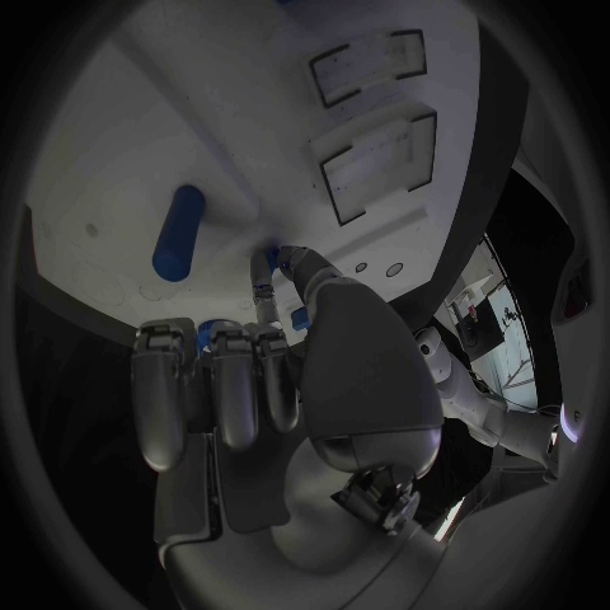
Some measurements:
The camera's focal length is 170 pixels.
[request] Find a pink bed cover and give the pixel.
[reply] I can't see the pink bed cover here.
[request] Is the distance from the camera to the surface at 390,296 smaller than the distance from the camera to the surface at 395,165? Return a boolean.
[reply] false
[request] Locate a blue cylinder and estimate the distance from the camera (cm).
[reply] 177,234, 5.6 centimeters
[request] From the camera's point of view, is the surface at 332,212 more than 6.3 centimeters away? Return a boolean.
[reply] true
